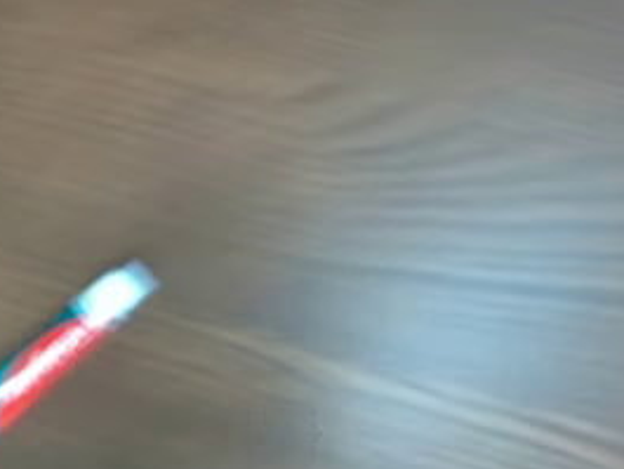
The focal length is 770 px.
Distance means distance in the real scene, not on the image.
The estimated distance from the spot at 236,357 to the spot at 290,194 is 8.0 centimeters.
Along the camera's viewing axis, the spot at 309,210 is 36.2 centimeters out.
Going straight from the spot at 144,123 to the spot at 580,78 covers 20.7 centimeters.
